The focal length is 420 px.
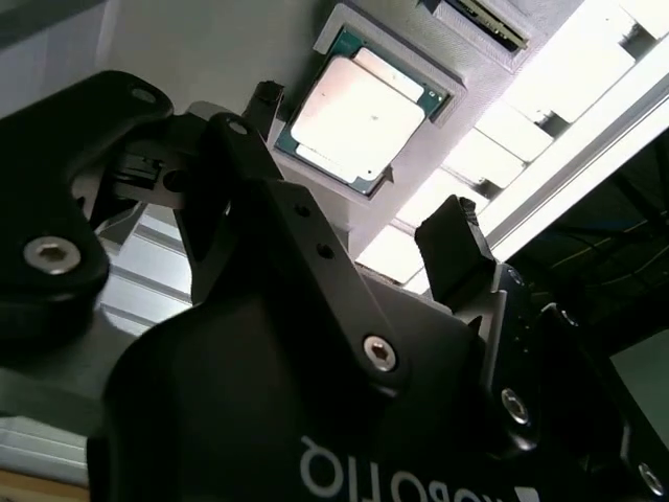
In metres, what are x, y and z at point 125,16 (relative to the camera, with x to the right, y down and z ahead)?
(-0.076, -0.086, 0.150)

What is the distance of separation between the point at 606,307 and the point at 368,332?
1641 millimetres

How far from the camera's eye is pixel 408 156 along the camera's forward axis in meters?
0.185

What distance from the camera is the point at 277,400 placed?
63 millimetres

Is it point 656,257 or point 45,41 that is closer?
point 45,41

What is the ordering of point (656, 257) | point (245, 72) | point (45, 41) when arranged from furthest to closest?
1. point (656, 257)
2. point (245, 72)
3. point (45, 41)

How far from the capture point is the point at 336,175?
0.592 ft

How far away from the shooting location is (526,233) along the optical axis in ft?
0.721

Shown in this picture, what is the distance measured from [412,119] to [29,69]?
0.125m

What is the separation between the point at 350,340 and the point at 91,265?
0.136 feet

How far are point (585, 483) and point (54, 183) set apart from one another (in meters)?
0.116

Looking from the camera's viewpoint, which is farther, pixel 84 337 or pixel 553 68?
pixel 553 68

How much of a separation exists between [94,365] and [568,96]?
0.634ft

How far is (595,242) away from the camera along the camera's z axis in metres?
1.214

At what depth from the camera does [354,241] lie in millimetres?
221

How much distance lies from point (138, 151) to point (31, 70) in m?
0.056

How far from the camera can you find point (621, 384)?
0.105 m

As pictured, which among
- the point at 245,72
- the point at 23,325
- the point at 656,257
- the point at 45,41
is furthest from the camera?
the point at 656,257

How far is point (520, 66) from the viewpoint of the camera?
0.445ft

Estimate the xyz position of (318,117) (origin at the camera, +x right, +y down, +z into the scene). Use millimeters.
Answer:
(-5, -51, 160)

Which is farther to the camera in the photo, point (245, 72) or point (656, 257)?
point (656, 257)

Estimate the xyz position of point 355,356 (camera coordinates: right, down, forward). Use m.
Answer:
(0.004, 0.017, 0.066)

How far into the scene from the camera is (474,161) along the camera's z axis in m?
0.194
